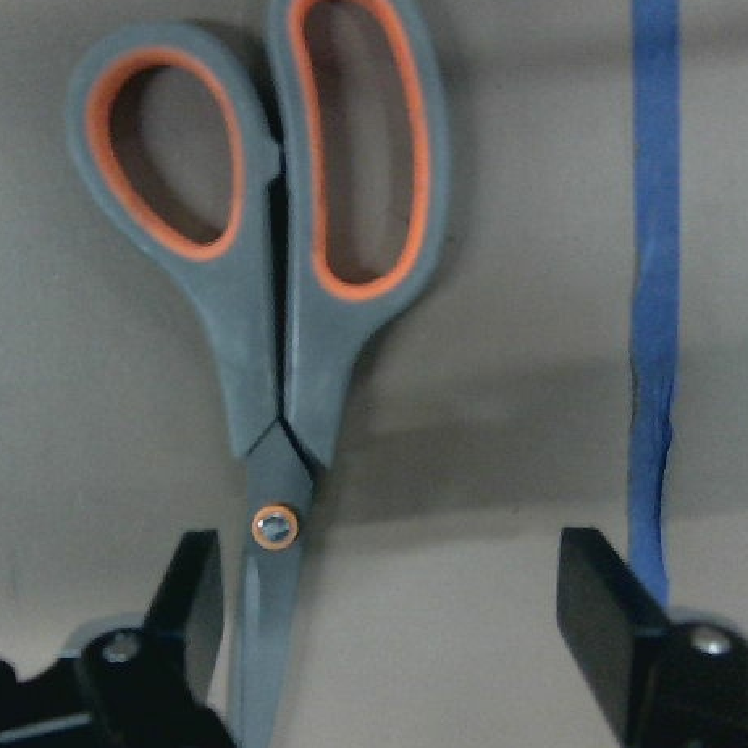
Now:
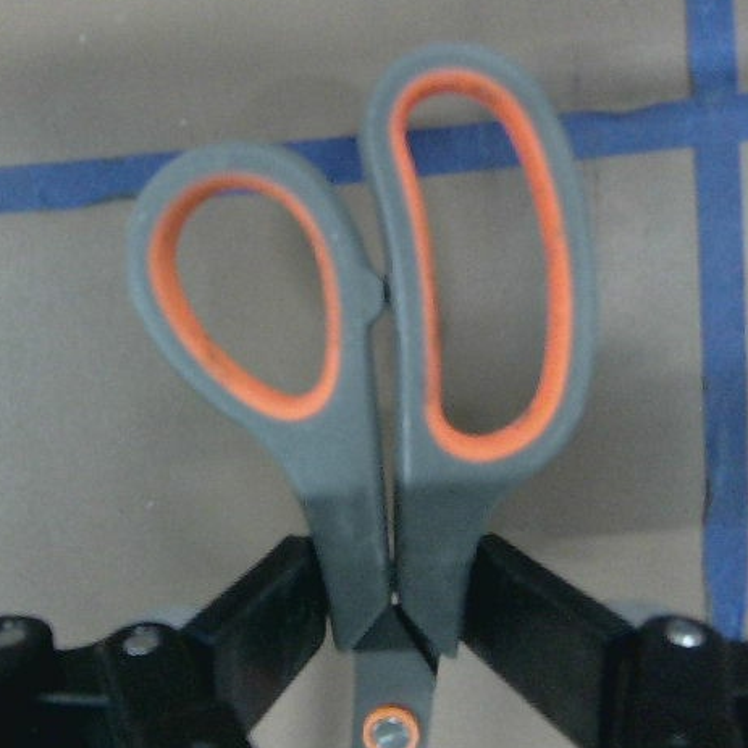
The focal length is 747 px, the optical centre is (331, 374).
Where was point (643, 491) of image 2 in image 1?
[571, 267]
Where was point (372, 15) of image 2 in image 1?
out of view
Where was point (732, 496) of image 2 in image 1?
[662, 273]
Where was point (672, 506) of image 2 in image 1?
[601, 283]
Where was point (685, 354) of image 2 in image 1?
[618, 120]
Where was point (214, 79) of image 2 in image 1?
out of view
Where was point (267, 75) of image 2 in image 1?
out of view
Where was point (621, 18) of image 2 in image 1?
out of view
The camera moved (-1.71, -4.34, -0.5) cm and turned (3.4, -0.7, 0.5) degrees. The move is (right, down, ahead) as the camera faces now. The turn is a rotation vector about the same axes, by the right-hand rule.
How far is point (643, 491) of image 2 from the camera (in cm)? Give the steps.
In image 1: (571, 267)
Lens distortion: small
Without the rotation = (571, 267) rotated by (-3.4, 0.7, -0.5) degrees = (579, 309)
Shift in y = 309 - 491 = -182 px
Pixels from centre = 309 - 374 = -65 px
Depth = (focal length · move down - pixels from centre · move ahead) / shift = (747 · (-4.34) - (-65) · (-0.5)) / (-182) = (-3241.98 - 32.5) / (-182) = -3274.48 / (-182) = 18.0 cm
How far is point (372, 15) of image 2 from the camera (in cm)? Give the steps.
In image 1: out of view, so can't triangulate
Estimated depth ≈ 16.9 cm
